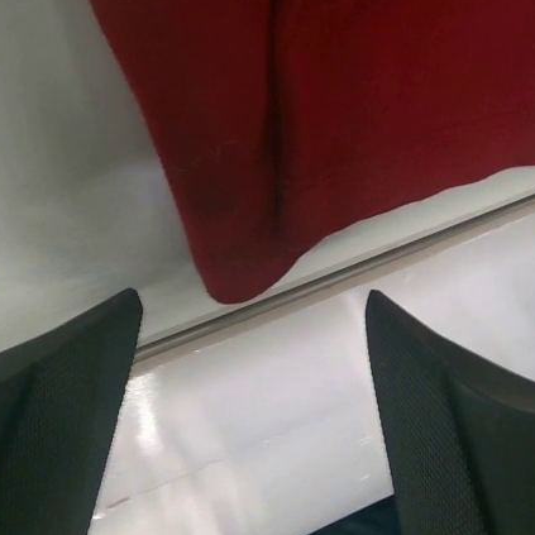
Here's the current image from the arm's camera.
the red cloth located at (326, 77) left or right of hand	Right.
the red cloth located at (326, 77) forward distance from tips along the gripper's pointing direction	1.0 in.
